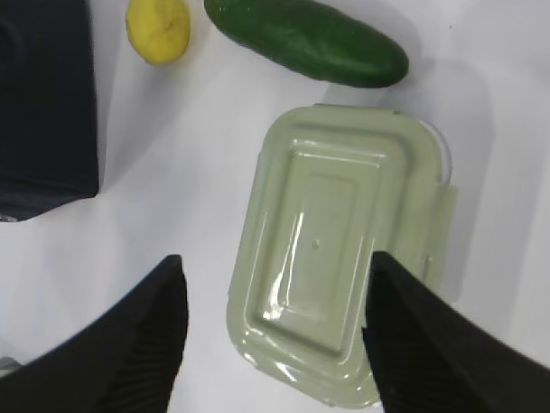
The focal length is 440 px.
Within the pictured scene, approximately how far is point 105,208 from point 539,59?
361 mm

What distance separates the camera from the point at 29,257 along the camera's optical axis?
47.9 cm

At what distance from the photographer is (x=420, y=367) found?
81mm

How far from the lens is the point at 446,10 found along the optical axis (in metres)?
0.26

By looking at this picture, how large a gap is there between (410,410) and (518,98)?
205mm

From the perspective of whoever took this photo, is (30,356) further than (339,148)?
Yes

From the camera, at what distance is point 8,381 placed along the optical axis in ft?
0.22

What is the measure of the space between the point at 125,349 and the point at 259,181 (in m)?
0.18

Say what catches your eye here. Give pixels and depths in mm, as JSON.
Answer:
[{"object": "lunch box", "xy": [342, 252], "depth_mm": 218}, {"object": "lemon", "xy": [157, 23], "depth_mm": 345}]

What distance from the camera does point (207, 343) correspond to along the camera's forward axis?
1.099ft

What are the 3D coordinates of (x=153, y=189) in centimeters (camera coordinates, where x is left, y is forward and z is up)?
(10.6, 38.5, 1.5)

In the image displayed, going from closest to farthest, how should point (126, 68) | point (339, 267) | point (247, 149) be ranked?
point (339, 267), point (247, 149), point (126, 68)

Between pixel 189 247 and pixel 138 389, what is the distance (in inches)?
10.79

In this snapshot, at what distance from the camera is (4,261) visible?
506 mm

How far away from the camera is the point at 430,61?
0.862 feet

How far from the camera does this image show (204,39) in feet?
1.20

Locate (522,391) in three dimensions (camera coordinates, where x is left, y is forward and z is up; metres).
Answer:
(-0.034, 0.063, -0.026)
